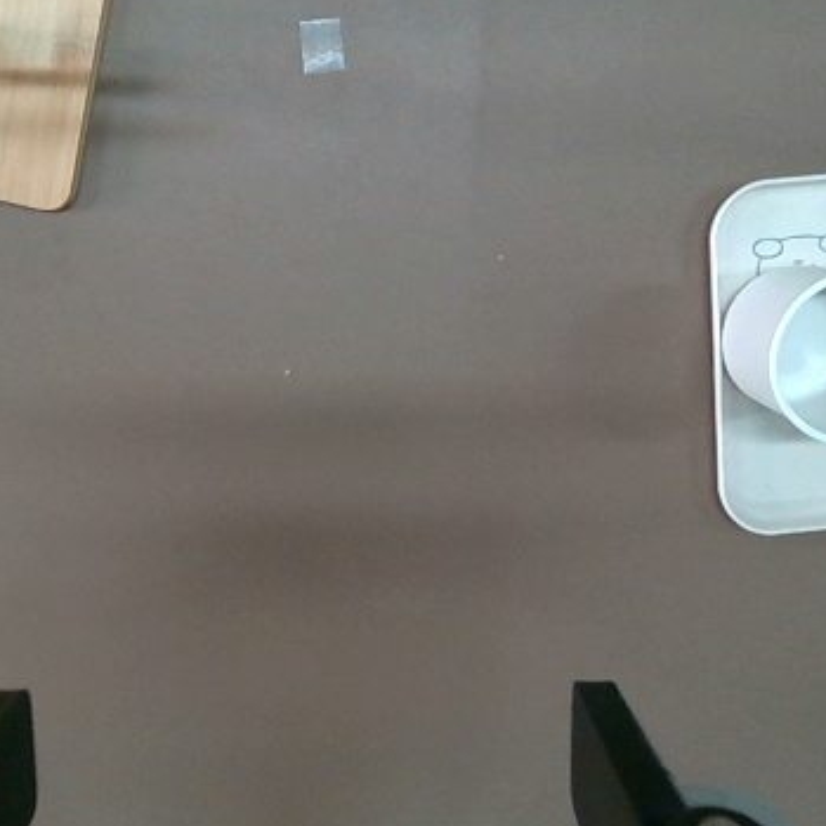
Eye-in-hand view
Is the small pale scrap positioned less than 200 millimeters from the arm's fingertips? no
